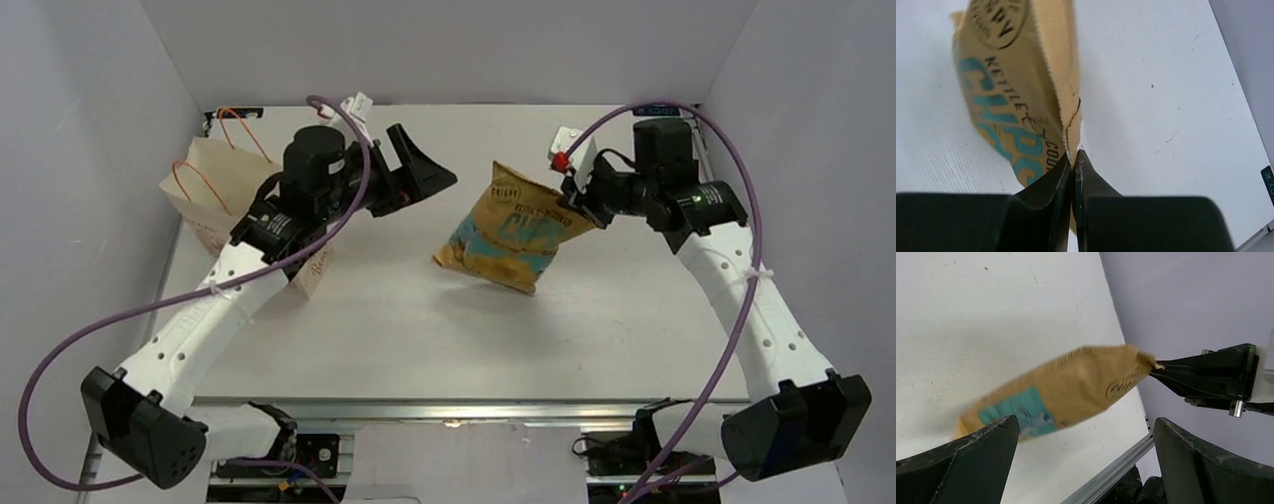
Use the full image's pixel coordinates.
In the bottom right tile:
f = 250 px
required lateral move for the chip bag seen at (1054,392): Left.
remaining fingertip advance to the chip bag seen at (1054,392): 0.085 m.
